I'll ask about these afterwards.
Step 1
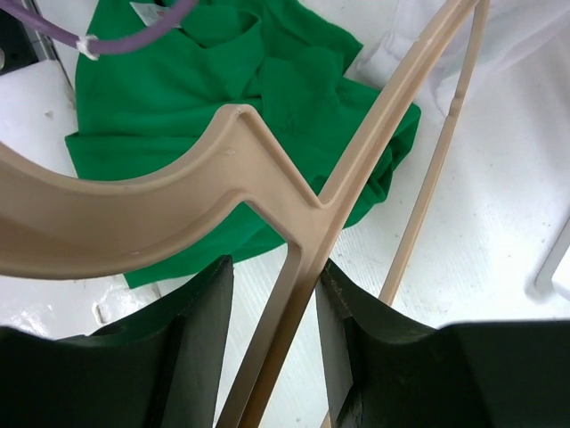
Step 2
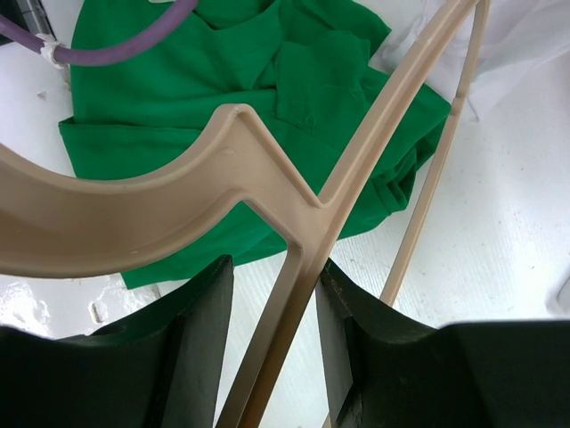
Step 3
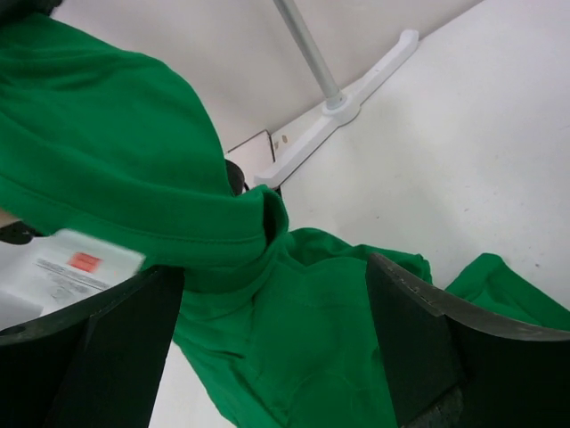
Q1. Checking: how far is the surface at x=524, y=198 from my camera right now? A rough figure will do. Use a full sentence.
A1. The surface at x=524, y=198 sits 32 cm from the camera.

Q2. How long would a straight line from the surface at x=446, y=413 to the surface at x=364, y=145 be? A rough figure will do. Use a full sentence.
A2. The straight-line distance between the surface at x=446, y=413 and the surface at x=364, y=145 is 46 cm.

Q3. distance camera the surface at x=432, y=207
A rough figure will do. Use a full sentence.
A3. The distance between the lens and the surface at x=432, y=207 is 37 cm.

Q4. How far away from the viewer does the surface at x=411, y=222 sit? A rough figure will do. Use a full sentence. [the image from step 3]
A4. Looking through the camera, the surface at x=411, y=222 is about 38 cm away.

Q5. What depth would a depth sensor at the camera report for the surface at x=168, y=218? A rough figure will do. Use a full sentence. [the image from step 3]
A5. From the lens, the surface at x=168, y=218 is about 13 cm away.

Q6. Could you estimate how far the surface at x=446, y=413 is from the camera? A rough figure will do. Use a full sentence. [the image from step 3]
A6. The photo places the surface at x=446, y=413 at a depth of 7 cm.

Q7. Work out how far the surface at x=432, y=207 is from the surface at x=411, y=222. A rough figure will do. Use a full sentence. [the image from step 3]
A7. The surface at x=411, y=222 lies at a distance from the surface at x=432, y=207 of about 3 cm.

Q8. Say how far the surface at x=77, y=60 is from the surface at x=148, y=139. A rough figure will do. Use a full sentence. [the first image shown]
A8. The distance from the surface at x=77, y=60 to the surface at x=148, y=139 is 10 cm.

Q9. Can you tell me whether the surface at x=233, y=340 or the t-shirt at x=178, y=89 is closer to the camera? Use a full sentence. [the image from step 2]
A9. Of the surface at x=233, y=340 and the t-shirt at x=178, y=89, nearest the camera position is the t-shirt at x=178, y=89.

